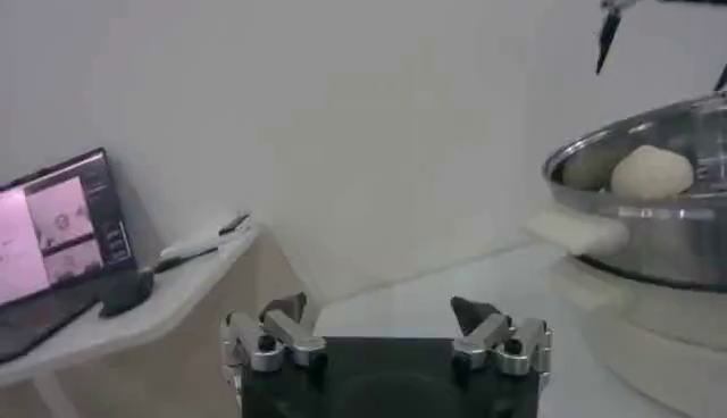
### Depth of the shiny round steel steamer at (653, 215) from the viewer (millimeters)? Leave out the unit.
263

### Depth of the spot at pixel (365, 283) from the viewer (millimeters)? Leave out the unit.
786

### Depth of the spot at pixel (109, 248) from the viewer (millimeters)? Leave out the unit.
765

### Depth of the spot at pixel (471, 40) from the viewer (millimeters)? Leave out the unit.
633

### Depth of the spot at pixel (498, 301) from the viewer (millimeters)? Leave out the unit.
589

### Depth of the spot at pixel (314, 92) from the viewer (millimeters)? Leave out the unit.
694

